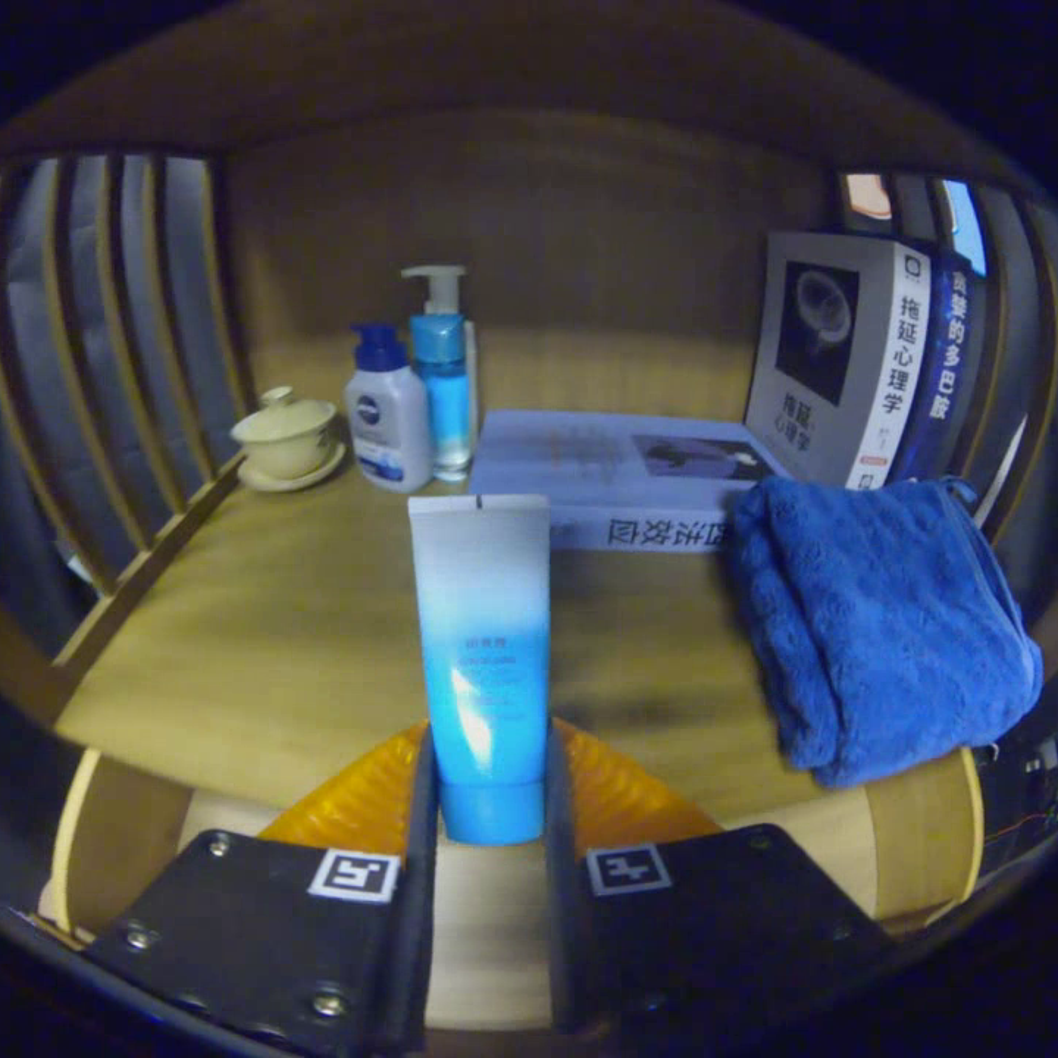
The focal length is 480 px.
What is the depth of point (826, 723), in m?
0.141
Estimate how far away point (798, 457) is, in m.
0.304
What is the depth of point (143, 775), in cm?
16.3
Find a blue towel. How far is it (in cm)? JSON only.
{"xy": [877, 632], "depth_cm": 14.6}
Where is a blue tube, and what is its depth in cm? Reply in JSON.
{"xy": [482, 647], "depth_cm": 11.8}
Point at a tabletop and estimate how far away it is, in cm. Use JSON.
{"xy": [275, 632], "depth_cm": 23.6}
